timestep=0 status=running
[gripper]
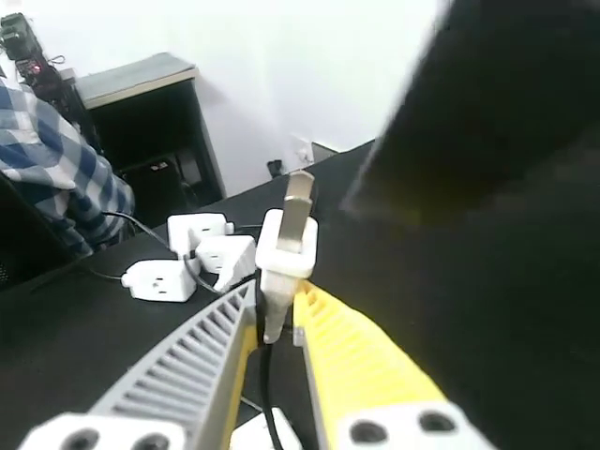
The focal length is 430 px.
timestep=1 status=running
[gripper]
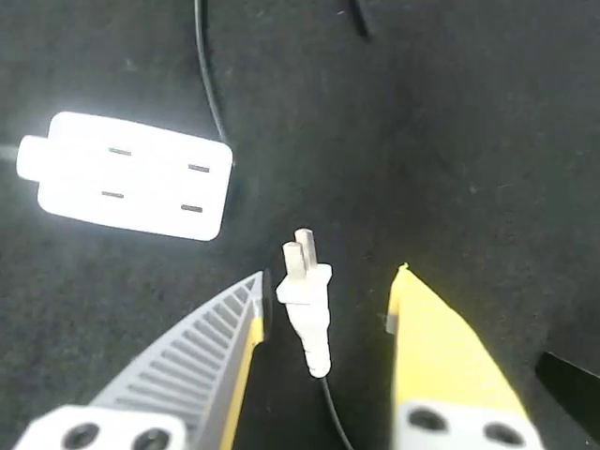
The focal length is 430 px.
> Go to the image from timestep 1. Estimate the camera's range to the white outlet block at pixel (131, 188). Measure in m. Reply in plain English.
Maybe 0.121m.
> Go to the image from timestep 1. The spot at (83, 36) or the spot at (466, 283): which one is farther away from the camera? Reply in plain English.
That would be the spot at (466, 283).
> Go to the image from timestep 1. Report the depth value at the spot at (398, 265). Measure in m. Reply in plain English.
0.173m.
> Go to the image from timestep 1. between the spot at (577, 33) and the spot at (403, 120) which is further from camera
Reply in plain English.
The spot at (577, 33).
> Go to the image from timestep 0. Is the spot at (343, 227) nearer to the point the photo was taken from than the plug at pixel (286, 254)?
no
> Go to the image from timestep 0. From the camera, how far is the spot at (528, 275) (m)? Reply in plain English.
Somewhere near 0.302m.
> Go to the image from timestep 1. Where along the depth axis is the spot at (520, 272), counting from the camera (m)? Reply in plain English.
Around 0.195m.
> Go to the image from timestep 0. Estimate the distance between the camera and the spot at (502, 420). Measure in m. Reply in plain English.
Somewhere near 0.219m.
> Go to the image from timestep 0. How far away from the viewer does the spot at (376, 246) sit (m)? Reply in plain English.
It's about 0.365m away.
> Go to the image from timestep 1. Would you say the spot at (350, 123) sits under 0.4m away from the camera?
yes
